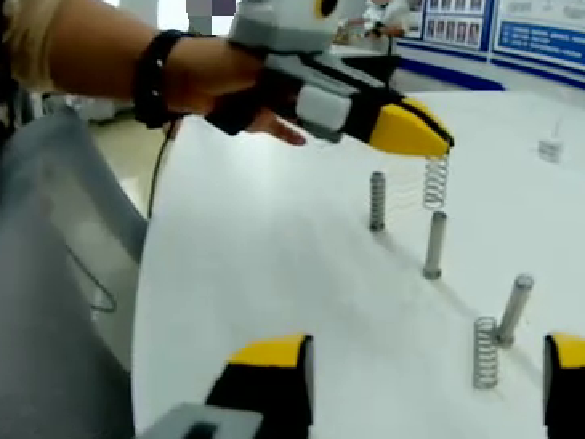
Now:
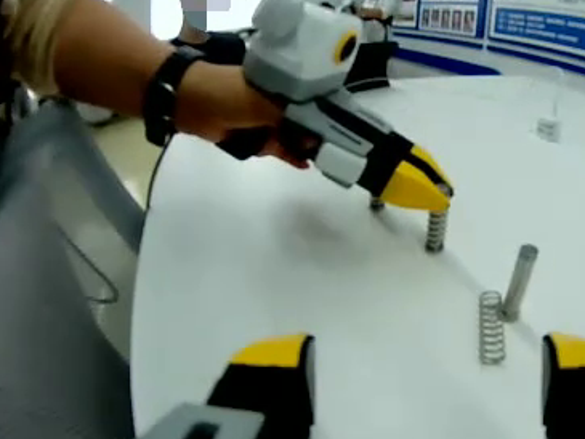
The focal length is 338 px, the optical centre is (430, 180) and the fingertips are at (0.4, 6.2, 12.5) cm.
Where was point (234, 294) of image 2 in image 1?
[235, 305]
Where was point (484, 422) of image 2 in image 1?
out of view
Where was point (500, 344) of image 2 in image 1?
[494, 369]
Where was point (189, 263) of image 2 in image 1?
[191, 271]
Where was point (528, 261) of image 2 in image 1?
[523, 290]
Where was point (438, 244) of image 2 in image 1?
[435, 270]
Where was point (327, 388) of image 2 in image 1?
[325, 392]
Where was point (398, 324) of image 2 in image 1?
[394, 346]
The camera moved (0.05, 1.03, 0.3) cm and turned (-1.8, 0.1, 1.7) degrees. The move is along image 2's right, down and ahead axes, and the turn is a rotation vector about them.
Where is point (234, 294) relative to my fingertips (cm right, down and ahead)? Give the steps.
Match in image 1: (235, 305)
Lens distortion: too large to triangulate
Depth ≈ 20.1 cm
Right of the camera ≈ -13.8 cm
Down from the camera ≈ 8.1 cm
From the fingertips = (right, down, depth) - fingertips = (-13.8, 8.1, 20.1) - (0.4, 6.2, 12.5) = (-14.2, 1.9, 7.6) cm
Between the fingers? no
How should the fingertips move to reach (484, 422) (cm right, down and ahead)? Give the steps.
Match in image 1: out of view, so can't triangulate
Depth ≈ 14.1 cm
Right of the camera ≈ 2.8 cm
Down from the camera ≈ 12.6 cm
From the fingertips = (right, down, depth) - fingertips = (2.8, 12.6, 14.1) - (0.4, 6.2, 12.5) = (2.4, 6.4, 1.6) cm
Between the fingers? no
